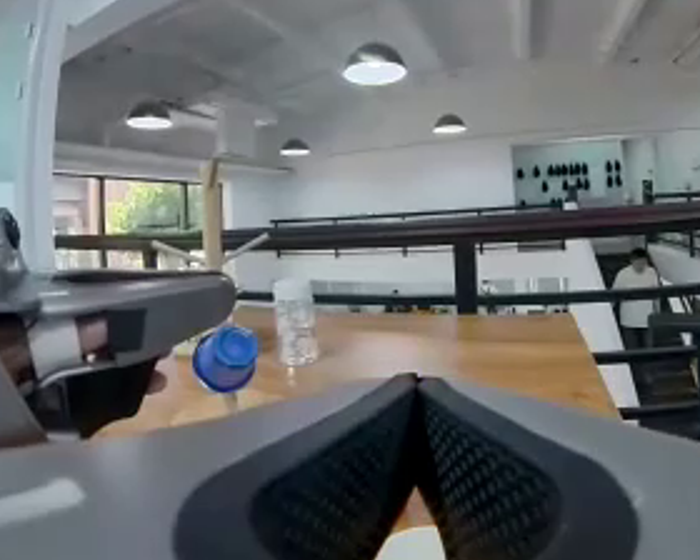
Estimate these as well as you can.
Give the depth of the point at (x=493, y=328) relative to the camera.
The point at (x=493, y=328) is at a depth of 0.76 m.
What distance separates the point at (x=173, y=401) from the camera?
Along the camera's viewing axis, the point at (x=173, y=401) is 0.57 m out.
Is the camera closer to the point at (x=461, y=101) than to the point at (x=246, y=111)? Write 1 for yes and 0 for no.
0
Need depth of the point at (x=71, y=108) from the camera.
The distance between the lens and the point at (x=71, y=108) is 3.96 m.
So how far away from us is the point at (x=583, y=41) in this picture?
The camera sees the point at (x=583, y=41) at a depth of 4.30 m.
